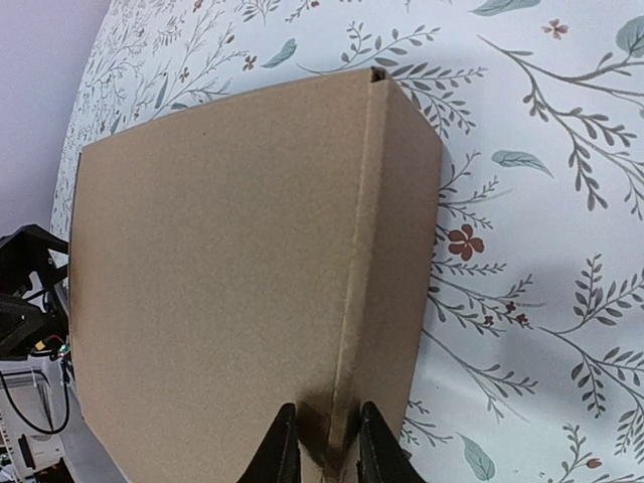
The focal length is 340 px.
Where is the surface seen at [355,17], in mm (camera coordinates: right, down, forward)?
(17, -119, 158)

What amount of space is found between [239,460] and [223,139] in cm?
11.8

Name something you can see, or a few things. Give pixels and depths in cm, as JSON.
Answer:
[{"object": "box", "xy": [221, 272], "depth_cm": 11.2}]

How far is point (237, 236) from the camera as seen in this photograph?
0.356 ft

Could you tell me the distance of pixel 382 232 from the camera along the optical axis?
0.088m

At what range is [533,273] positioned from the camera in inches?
4.38

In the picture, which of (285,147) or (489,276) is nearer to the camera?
(285,147)

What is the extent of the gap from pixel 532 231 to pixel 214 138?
4.88 inches

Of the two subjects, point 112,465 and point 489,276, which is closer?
point 489,276

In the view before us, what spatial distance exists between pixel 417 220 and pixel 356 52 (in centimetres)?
10.2

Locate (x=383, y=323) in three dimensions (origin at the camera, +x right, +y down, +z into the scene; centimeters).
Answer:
(1.7, 2.4, 9.6)

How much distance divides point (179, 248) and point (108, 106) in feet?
1.161

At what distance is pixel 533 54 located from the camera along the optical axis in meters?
0.109

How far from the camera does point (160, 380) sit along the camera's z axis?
0.448ft

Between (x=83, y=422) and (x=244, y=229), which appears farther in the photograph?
(x=83, y=422)

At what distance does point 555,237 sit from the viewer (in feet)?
0.351

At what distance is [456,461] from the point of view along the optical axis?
121 mm

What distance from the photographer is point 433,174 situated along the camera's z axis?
120mm
